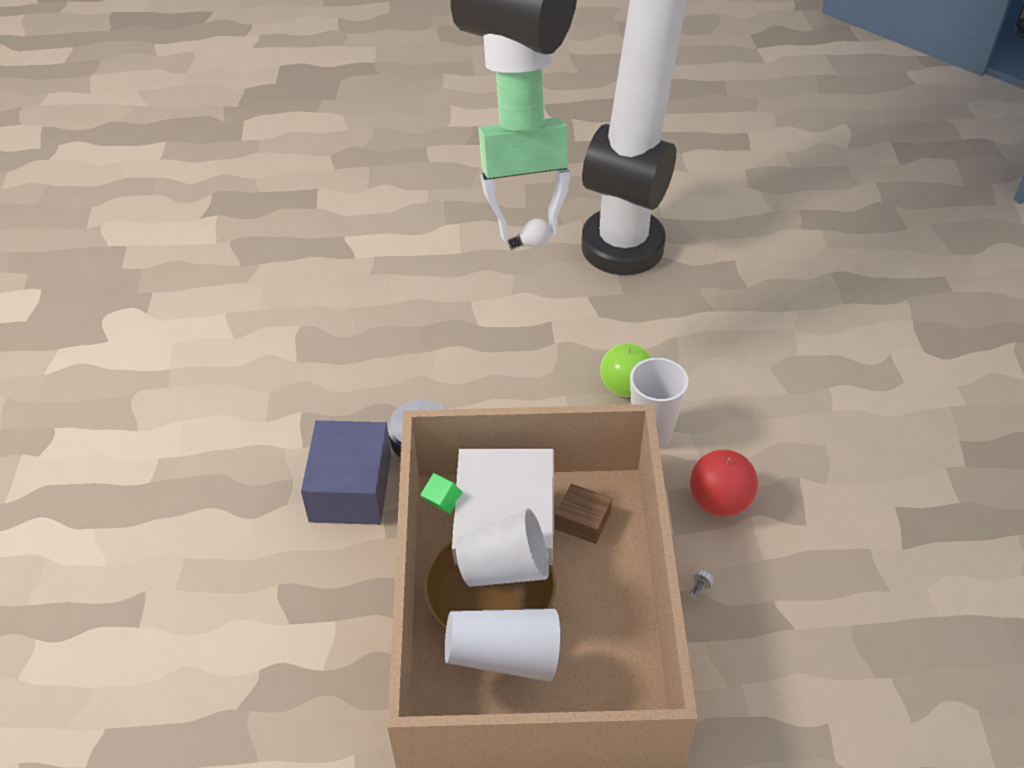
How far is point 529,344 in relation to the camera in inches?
62.71

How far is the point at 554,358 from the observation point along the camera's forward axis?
5.166 feet

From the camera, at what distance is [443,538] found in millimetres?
1376

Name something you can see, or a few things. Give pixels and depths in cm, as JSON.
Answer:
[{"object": "cup", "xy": [505, 641], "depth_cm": 116.3}, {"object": "bulb", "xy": [532, 235], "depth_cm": 132.9}]

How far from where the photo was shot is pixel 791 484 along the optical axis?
4.683 ft

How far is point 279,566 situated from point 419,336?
407 millimetres

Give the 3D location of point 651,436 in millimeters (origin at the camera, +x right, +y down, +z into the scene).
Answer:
(164, 62, 1327)

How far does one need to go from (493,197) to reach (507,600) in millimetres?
465

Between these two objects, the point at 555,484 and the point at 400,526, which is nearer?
the point at 400,526

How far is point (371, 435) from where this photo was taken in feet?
4.598

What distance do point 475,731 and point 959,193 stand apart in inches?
47.52

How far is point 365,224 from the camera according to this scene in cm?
176.7

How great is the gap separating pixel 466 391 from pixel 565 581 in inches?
12.81

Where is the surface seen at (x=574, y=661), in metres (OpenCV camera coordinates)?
(0.070, 0.310, 1.265)

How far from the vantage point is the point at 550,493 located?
1305mm

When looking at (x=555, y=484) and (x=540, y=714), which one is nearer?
(x=540, y=714)

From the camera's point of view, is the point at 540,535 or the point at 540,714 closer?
the point at 540,714

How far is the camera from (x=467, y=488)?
1.315m
